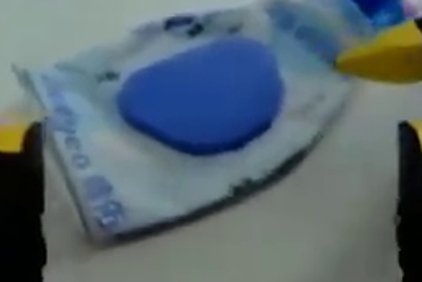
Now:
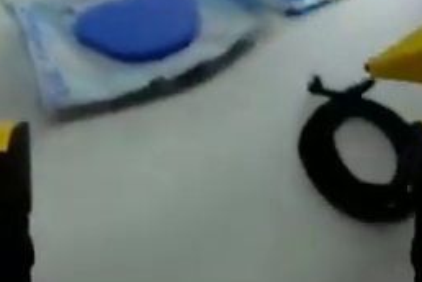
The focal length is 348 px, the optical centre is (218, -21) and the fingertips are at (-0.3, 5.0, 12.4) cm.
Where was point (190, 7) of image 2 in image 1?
[270, 68]
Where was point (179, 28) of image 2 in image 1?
[260, 103]
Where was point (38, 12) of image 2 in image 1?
[66, 78]
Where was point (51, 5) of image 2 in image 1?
[84, 67]
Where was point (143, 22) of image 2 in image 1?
[212, 93]
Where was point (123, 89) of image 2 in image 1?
[195, 201]
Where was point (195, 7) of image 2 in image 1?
[275, 68]
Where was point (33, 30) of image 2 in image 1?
[61, 112]
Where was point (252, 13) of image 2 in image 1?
[340, 72]
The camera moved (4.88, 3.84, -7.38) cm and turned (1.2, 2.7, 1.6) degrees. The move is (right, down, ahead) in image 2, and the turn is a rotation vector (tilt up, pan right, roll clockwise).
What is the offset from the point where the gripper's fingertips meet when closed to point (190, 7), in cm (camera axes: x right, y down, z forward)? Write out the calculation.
Same point in image 1: (270, 68)
Lens distortion: small
With the camera's turn undone = (270, 68) rotated by (-1.2, -2.7, -1.6) degrees = (256, 74)
Shift in y = 74 - 7 = 67 px
Pixels from centre = 74 - (-21) = 95 px
Depth = (focal length · move down - pixels from centre · move ahead) / shift = (348 · 3.84 - 95 · (-7.38)) / 67 = (1336.32 - (-701.1)) / 67 = 2037.42 / 67 = 30.4 cm
Right of the camera = (x - centre x) · depth / focal length = (190 - 218) · 30.4 / 348 = -2.4 cm
Down from the camera = (y - centre y) · depth / focal length = (7 - (-21)) · 30.4 / 348 = 2.4 cm
Offset = (right, down, depth) - fingertips = (-2.4, 2.4, 30.4) - (-0.3, 5.0, 12.4) = (-2.1, -2.6, 18.0) cm
If I closed now, would that point be between the fingertips? no
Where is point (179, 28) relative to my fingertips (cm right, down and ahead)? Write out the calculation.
Same point in image 1: (260, 103)
Lens distortion: small
With the camera's turn undone = (260, 103) rotated by (-1.2, -2.7, -1.6) degrees = (247, 110)
Shift in y = 110 - 28 = 82 px
Pixels from centre = 110 - (-21) = 131 px
Depth = (focal length · move down - pixels from centre · move ahead) / shift = (348 · 3.84 - 131 · (-7.38)) / 82 = (1336.32 - (-966.78)) / 82 = 2303.1 / 82 = 28.1 cm
Right of the camera = (x - centre x) · depth / focal length = (179 - 218) · 28.1 / 348 = -3.1 cm
Down from the camera = (y - centre y) · depth / focal length = (28 - (-21)) · 28.1 / 348 = 4.0 cm
Offset = (right, down, depth) - fingertips = (-3.1, 4.0, 28.1) - (-0.3, 5.0, 12.4) = (-2.8, -1.0, 15.7) cm
If I closed now, would that point be between the fingertips? no
